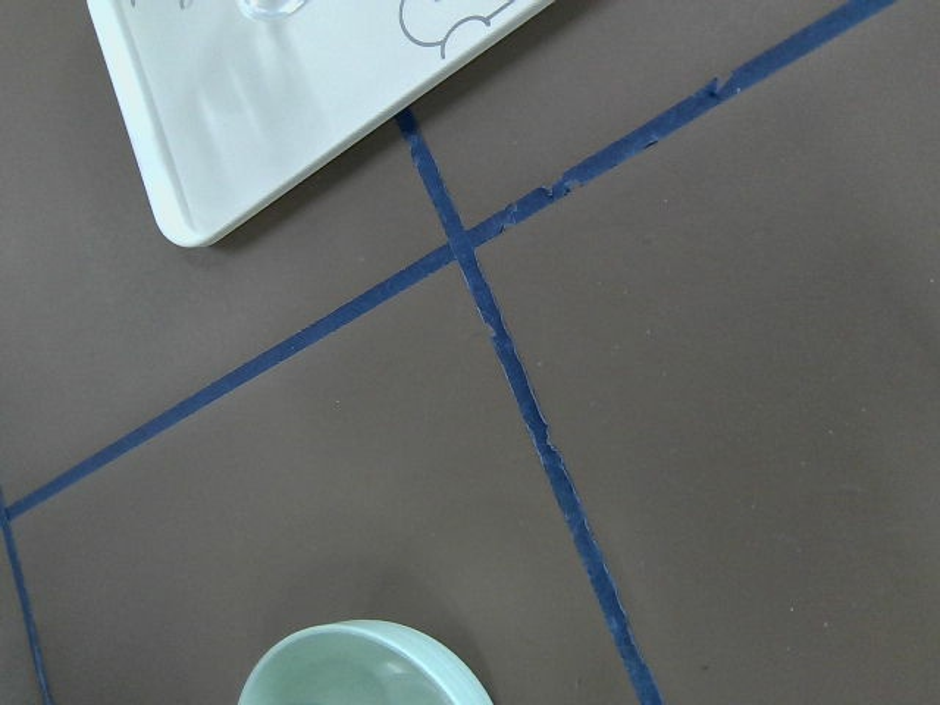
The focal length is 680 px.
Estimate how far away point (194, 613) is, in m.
0.403
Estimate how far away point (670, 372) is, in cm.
28.8
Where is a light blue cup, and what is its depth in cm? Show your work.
Position in the image: (347, 661)
Endpoints: (259, 663), (461, 663)
Apparent span = 461 - 259 = 202 px
True span ≈ 9.2 cm
Depth = focal length · true span / apparent span = 680 · 9.2 / 202 = 31.0 cm
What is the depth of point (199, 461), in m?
0.404
